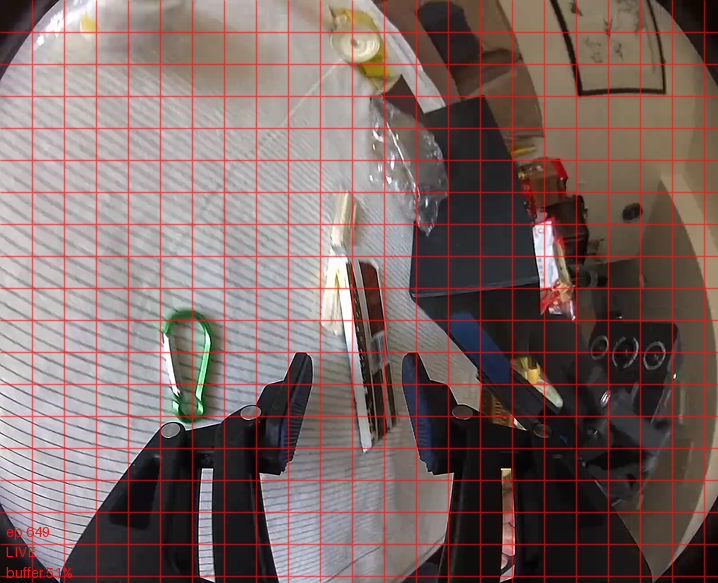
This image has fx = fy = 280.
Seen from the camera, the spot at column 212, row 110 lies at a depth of 10.8 cm.
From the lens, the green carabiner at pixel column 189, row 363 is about 9.3 cm away.
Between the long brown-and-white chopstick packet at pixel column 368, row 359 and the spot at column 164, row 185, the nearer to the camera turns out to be the spot at column 164, row 185.
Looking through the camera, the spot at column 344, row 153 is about 20.0 cm away.
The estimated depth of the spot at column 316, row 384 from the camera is 15.0 cm.
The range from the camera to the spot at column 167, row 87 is 8.4 cm.
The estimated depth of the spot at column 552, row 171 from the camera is 167.5 cm.
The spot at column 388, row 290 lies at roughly 22.8 cm from the camera.
